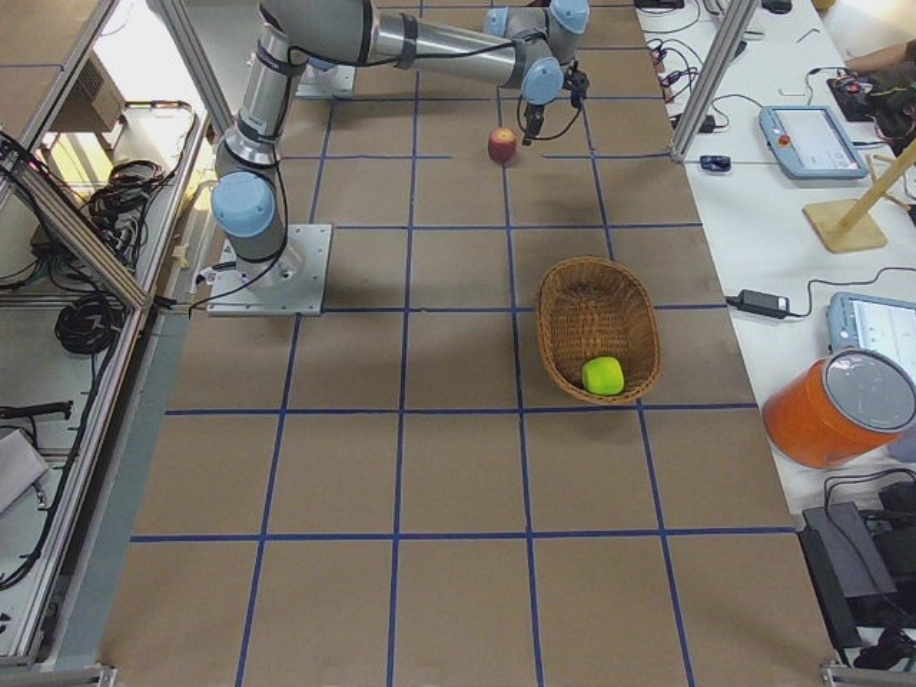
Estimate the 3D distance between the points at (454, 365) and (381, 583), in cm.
43.8
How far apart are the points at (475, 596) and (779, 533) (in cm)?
55.4
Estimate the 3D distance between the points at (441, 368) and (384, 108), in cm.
85.8
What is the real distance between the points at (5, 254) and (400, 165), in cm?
178.2
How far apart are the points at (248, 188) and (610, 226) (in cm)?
83.6
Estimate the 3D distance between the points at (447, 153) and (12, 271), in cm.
183.4
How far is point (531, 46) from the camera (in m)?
0.935
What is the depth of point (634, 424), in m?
1.049
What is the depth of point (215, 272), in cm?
122.0
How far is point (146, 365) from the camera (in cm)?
202.8
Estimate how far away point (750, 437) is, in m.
1.030
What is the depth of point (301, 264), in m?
1.206
